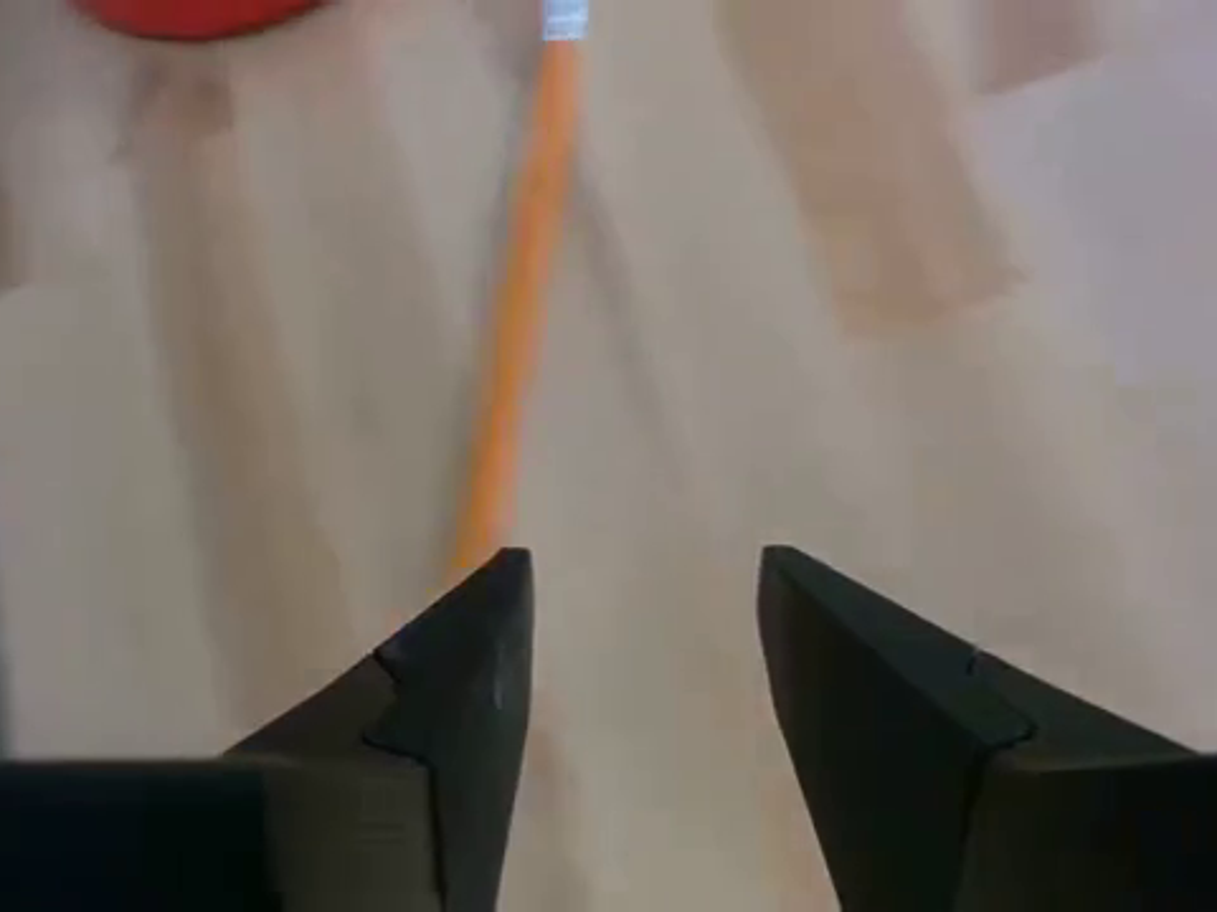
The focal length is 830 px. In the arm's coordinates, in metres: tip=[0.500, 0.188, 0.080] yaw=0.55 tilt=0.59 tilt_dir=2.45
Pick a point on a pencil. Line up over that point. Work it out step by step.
Pencil: pixel (513, 330)
Spot straight below the gripper: (708, 603)
Error right in the image: about -0.046 m
Error up in the image: about 0.065 m
Image right, in the arm's axes = (cos(yaw), sin(yaw)) = (cos(0.55), sin(0.55)) = (0.853, 0.523)
Image up, in the arm's axes = (-sin(yaw), cos(yaw)) = (-0.523, 0.853)
Move = error right * image right + error up * image up = -0.046 * (0.853, 0.523) + 0.065 * (-0.523, 0.853) = (-0.073, 0.031) m
Goal = tip + move = (0.500, 0.188) + (-0.073, 0.031) = (0.427, 0.219) m
Length of the move = sqrt((-0.073)^2 + 0.031^2) = 0.079 m
Lined up before moving (within 0.02 m)? 0.079 >= 0.02, so no
